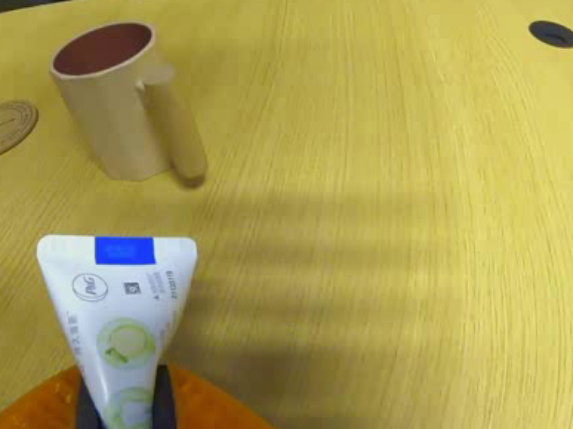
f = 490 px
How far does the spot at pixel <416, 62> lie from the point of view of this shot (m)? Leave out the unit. 0.387
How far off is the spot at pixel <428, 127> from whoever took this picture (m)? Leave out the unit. 0.333
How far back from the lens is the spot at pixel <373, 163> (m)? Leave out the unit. 0.316
